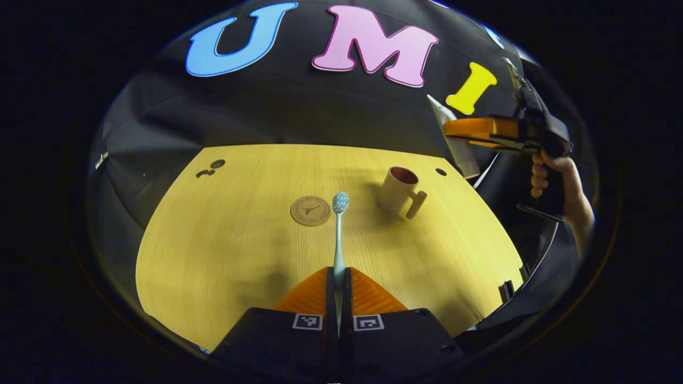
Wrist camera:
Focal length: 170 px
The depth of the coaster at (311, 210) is 386 millimetres.
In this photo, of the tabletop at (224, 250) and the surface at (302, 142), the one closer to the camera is the tabletop at (224, 250).
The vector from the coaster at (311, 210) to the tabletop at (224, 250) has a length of 220 millimetres.
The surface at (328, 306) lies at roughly 73 millimetres from the camera.
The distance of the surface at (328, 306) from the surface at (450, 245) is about 409 millimetres.
